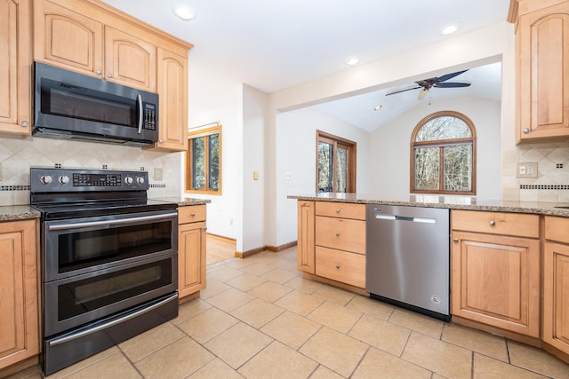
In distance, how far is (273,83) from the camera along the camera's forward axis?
11.7 ft

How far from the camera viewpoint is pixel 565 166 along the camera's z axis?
1.98 meters

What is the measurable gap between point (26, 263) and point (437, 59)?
3587mm

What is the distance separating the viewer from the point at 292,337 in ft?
5.68

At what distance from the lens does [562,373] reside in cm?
140

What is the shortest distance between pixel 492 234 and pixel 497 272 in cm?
25

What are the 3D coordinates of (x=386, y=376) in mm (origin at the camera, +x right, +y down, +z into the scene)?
(563, 1037, 1390)

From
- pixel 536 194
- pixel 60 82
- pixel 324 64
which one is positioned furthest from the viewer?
pixel 324 64

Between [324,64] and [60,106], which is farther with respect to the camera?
[324,64]

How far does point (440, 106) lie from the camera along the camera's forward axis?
6109 mm

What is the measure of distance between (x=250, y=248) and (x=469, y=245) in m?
2.65

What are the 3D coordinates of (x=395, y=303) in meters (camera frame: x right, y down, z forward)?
(0.95, 0.98, 2.16)

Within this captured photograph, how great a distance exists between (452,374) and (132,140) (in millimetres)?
2746

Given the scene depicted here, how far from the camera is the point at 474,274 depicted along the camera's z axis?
5.76ft

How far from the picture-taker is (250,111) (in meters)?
3.68

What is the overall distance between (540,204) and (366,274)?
1391mm

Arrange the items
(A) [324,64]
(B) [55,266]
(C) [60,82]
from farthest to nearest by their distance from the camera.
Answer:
1. (A) [324,64]
2. (C) [60,82]
3. (B) [55,266]

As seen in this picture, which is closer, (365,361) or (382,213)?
(365,361)

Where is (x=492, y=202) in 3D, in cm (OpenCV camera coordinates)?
(160, 10, 193)

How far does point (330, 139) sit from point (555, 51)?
3.71m

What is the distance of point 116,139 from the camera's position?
210 centimetres

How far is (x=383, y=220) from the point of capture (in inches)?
83.8

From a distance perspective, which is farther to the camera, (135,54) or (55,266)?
(135,54)
